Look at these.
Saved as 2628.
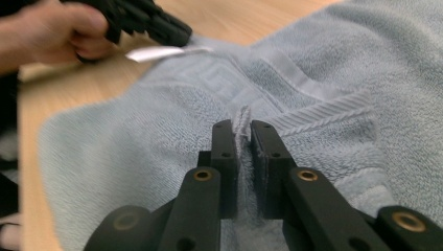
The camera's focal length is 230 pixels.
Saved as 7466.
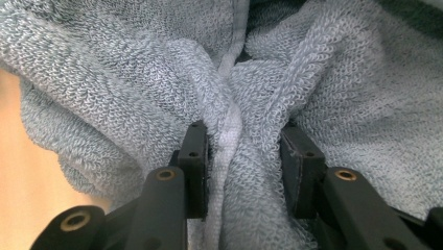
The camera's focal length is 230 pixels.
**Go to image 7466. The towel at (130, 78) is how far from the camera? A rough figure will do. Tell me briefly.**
It's 10 centimeters away.

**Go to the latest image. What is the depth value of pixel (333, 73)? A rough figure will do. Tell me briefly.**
Close to 9 centimeters.

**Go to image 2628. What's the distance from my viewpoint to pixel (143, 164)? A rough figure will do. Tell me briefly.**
It's about 16 centimeters away.

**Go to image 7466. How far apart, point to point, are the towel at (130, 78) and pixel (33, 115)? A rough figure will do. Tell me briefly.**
5 centimeters or so.

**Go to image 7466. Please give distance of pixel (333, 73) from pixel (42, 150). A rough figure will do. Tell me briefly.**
Approximately 21 centimeters.

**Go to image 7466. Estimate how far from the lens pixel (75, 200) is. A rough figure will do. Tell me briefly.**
Estimated at 15 centimeters.

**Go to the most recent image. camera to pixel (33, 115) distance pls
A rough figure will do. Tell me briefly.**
About 10 centimeters from the camera.

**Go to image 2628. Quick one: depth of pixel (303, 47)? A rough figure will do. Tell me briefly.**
It's about 20 centimeters away.

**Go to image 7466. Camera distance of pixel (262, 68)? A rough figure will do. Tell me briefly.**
13 centimeters or so.

